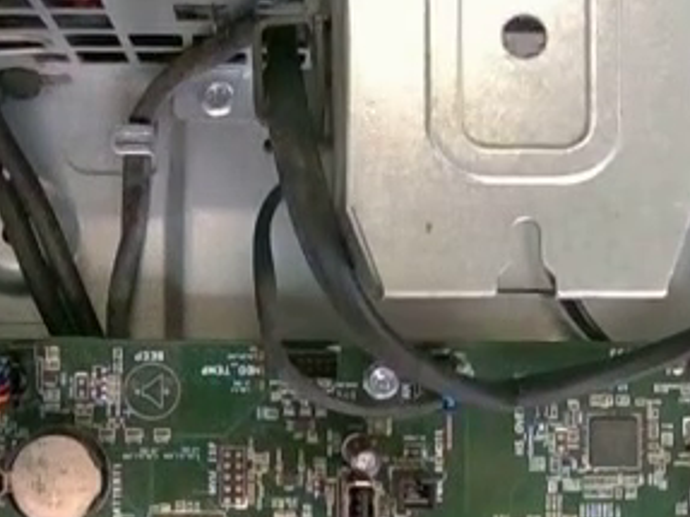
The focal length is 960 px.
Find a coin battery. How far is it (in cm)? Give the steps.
Pixel: (54, 472)
Edges: (8, 480), (106, 480)
Span in pixels = 106 - 8 = 98 px
Physical span ≈ 2.1 cm
Distance from the camera = focal length * physical span / span in pixels = 960 * 2.1 / 98 = 20.6 cm
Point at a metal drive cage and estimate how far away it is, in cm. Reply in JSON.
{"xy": [515, 58], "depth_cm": 13.0}
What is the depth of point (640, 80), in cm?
13.0
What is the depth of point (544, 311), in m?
0.224
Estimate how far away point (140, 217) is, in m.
0.226
